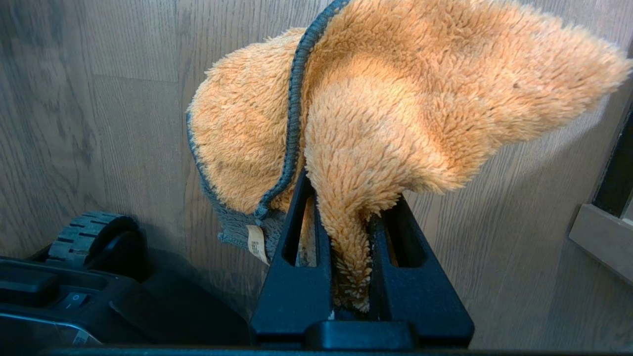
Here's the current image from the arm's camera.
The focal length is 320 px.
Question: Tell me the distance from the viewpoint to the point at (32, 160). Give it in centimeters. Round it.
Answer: 50

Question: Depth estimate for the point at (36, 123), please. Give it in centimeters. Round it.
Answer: 48

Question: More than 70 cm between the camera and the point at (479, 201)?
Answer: No.

